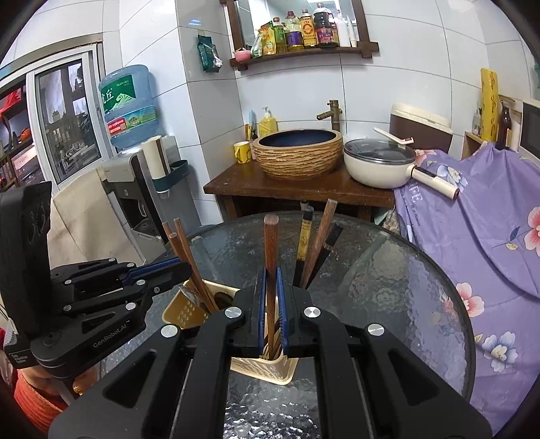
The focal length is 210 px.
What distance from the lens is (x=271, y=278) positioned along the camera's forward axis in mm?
123

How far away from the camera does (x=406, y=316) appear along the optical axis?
28.3 centimetres

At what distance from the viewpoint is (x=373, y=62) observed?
696 mm

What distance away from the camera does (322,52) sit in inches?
28.35

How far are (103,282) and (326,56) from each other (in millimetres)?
1145

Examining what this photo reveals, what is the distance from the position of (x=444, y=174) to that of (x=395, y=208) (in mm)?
218

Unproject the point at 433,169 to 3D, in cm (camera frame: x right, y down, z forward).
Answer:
(54.1, -15.9, 51.2)

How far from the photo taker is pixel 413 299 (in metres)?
0.307

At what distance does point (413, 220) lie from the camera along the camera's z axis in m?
0.564

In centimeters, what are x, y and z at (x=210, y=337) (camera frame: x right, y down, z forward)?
(-2.1, 4.3, 6.3)

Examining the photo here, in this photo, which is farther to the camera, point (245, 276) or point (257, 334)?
point (245, 276)

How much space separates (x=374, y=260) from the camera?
1.363 feet

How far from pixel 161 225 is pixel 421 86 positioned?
1.457 metres

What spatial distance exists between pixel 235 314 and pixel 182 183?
40.59 inches

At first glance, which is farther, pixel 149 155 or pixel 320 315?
pixel 149 155

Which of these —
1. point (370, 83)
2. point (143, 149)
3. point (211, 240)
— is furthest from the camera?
point (370, 83)

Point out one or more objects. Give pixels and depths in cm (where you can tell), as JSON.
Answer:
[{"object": "cream slotted utensil holder", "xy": [182, 316], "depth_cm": 22.1}, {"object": "water dispenser", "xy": [135, 176]}, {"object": "round textured glass table", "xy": [388, 287]}]

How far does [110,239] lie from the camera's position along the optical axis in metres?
0.903
